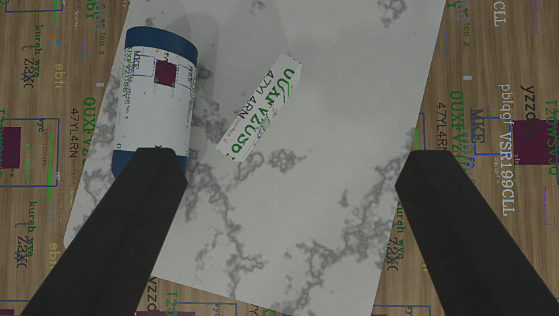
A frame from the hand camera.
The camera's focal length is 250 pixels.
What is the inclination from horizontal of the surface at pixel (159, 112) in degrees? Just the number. 34
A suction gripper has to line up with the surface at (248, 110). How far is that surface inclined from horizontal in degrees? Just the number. 0
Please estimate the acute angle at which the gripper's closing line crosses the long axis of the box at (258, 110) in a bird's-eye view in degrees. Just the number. 56
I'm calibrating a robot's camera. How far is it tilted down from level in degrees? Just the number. 87
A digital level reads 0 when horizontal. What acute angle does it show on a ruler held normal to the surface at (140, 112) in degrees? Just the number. 84
